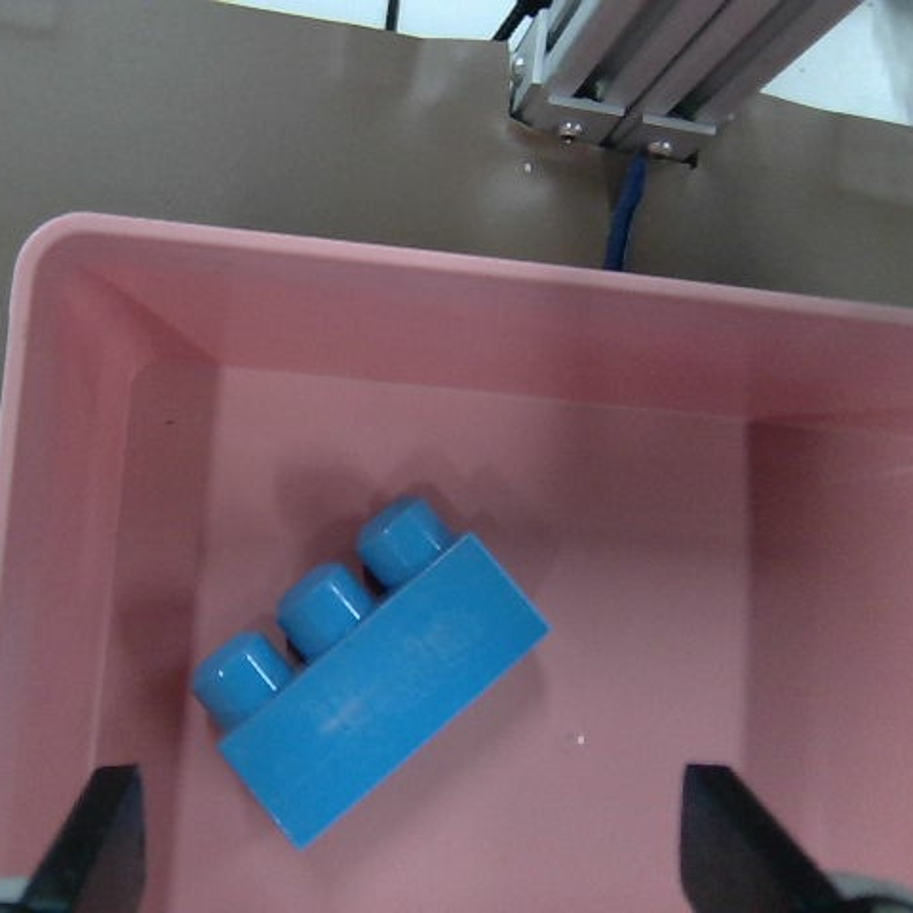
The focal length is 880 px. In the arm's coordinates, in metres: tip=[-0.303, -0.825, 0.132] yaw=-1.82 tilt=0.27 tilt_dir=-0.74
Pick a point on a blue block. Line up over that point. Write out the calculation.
Blue block: at (368, 683)
Going straight down, the gripper lands at: (358, 702)
Offset right in the picture ~ 0.003 m
Offset up in the picture ~ 0.005 m
Picture right, in the arm's axes = (cos(yaw), sin(yaw)) = (cos(-1.82), sin(-1.82)) = (-0.247, -0.969)
Picture up, in the arm's axes = (-sin(yaw), cos(yaw)) = (0.969, -0.247)
Move = offset right * picture right + offset up * picture up = 0.003 * (-0.247, -0.969) + 0.005 * (0.969, -0.247) = (0.004, -0.004) m
Goal = tip + move = (-0.303, -0.825) + (0.004, -0.004) = (-0.299, -0.829) m
Length of the move = sqrt(0.004**2 + (-0.004)**2) = 0.006 m
Lined up before moving (within 0.02 m)? 0.006 < 0.02, so yes
